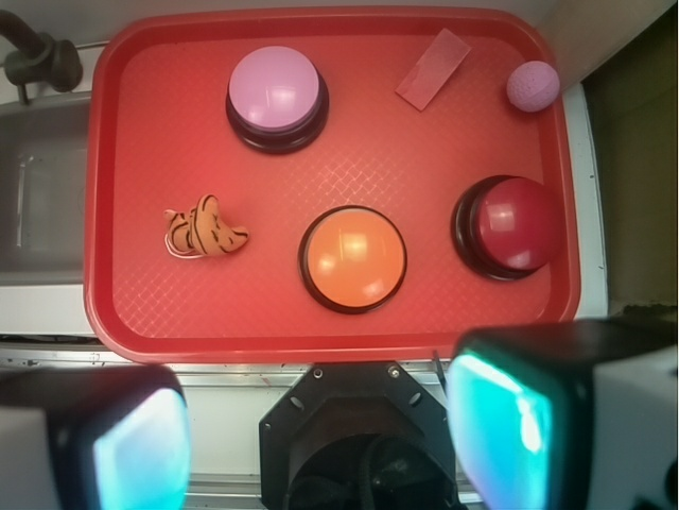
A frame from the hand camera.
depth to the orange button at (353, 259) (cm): 25.8
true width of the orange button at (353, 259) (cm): 8.2
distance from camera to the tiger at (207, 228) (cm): 24.9
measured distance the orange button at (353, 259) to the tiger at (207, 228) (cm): 10.8
